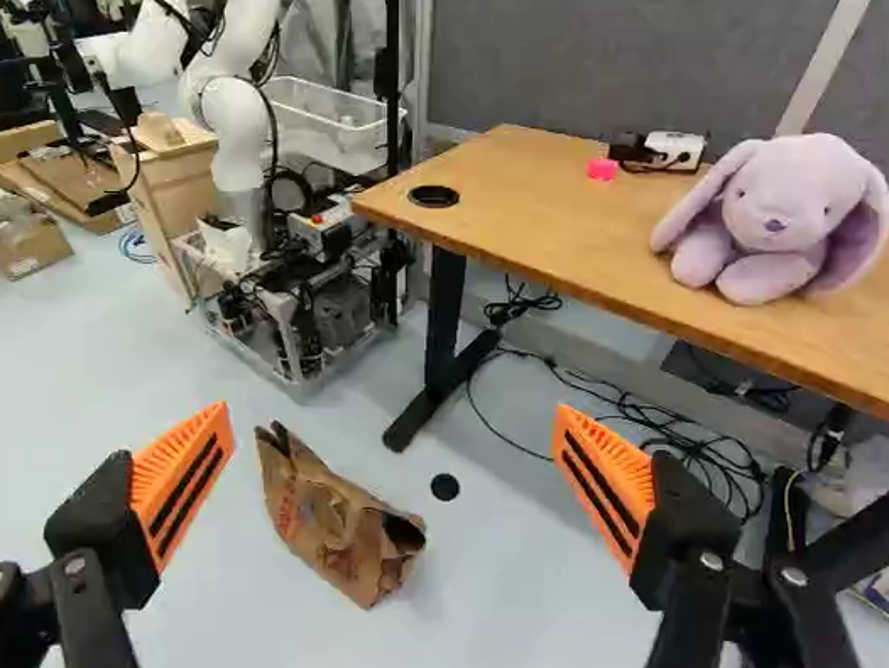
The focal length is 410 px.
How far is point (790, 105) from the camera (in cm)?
70.5
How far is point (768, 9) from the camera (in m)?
0.661
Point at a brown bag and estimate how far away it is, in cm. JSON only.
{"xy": [333, 521], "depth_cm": 76.0}
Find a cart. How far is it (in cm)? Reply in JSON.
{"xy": [289, 318], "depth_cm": 99.1}
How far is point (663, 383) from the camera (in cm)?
117.5
